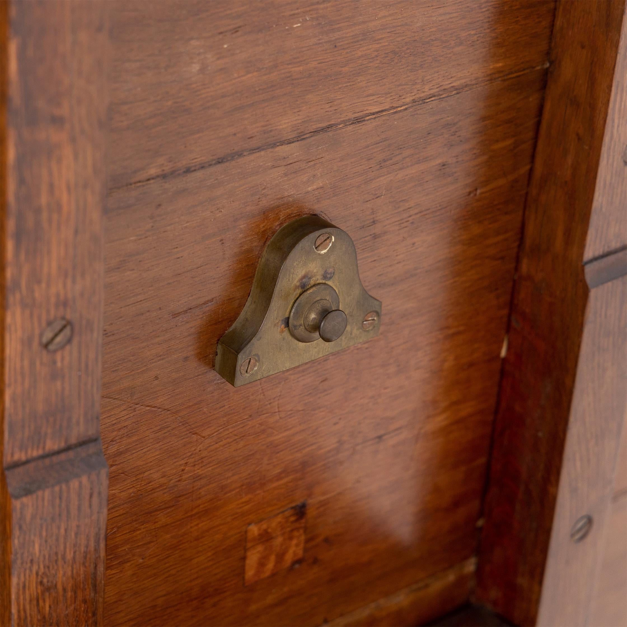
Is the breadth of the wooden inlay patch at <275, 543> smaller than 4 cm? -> yes
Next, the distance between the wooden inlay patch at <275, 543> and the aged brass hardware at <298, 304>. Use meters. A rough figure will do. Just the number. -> 0.10
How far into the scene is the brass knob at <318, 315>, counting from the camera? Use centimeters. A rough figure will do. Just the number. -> 46
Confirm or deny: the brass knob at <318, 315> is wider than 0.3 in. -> yes
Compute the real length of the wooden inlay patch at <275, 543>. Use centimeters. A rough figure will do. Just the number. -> 4
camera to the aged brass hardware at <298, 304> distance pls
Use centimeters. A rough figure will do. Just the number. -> 46
